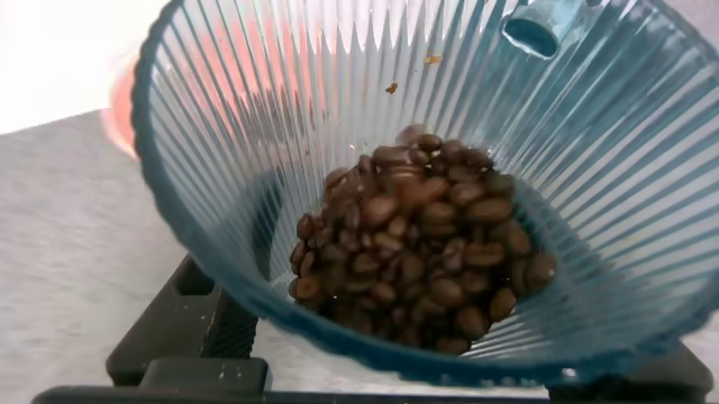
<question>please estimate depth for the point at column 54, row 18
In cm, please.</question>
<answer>28.6 cm.</answer>
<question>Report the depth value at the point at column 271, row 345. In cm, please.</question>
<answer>I'd estimate 26.6 cm.</answer>
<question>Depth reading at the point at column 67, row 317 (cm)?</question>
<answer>Close to 26.6 cm.</answer>
